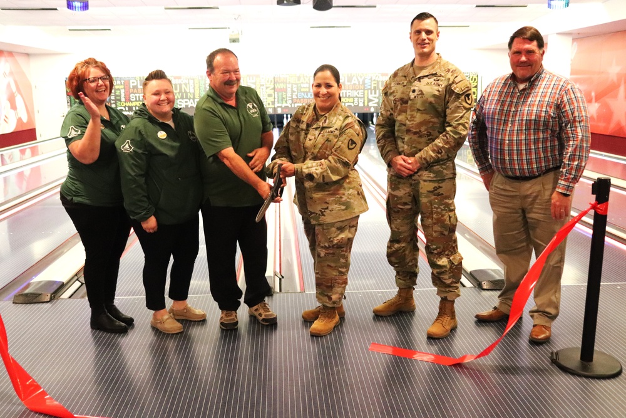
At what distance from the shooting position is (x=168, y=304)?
11.2 feet

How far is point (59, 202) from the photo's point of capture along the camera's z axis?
667cm

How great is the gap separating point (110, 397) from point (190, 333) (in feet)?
2.23

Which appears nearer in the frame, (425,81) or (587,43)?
(425,81)

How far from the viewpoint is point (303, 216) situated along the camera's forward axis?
3.05 meters

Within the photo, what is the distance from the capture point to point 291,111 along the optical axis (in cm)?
1457

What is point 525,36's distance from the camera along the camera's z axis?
268 centimetres

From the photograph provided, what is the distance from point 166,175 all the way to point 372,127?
13.9 m

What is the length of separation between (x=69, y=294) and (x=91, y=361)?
109 centimetres

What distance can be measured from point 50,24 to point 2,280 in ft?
29.0

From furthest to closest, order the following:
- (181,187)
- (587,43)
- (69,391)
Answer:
(587,43) > (181,187) > (69,391)

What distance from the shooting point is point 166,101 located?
2.77 m

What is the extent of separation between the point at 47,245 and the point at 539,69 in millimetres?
4226

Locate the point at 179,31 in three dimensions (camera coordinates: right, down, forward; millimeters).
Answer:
(-3271, -4371, 13250)

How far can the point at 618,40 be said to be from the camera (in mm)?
10297

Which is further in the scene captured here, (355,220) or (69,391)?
(355,220)

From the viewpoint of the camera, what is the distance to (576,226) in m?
5.15

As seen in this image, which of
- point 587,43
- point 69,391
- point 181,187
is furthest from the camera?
point 587,43

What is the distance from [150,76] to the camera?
2.79 meters

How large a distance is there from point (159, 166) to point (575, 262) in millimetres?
3134

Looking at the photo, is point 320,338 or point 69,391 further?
point 320,338

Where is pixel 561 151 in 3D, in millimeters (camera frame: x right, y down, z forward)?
(1273, -292, 2758)

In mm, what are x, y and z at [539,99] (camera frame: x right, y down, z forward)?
(1136, -550, 2705)
